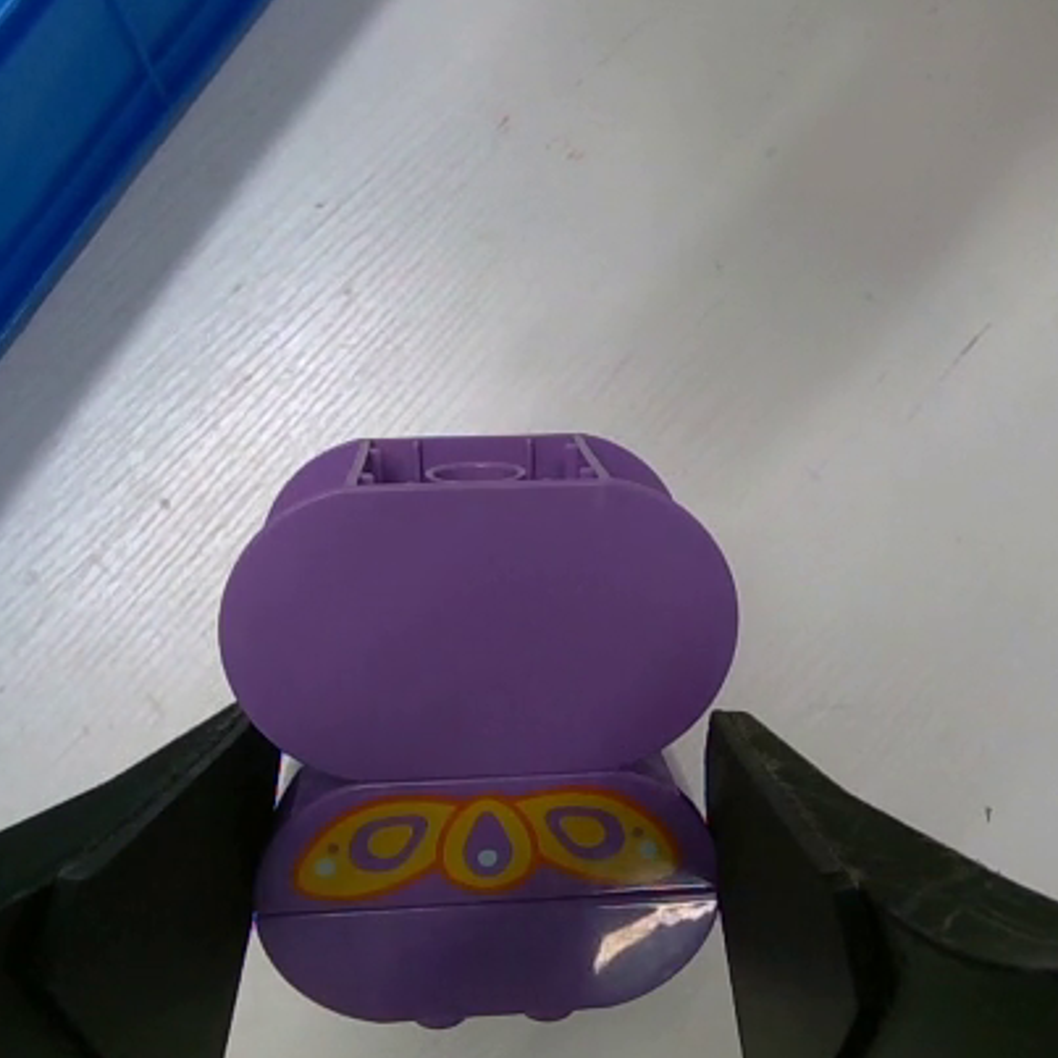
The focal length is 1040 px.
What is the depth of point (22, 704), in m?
0.275
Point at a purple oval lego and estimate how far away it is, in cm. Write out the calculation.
Location: (426, 620)
Endpoints: (221, 613), (735, 605)
Size in pixels = sqrt((735 - 221)^2 + (613 - 605)^2) = 514 px
Real size ≈ 6.2 cm
Distance from the camera = focal length * real size / size in pixels = 1040 * 6.2 / 514 = 12.5 cm
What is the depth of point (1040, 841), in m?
0.301
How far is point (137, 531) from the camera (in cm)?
27.8
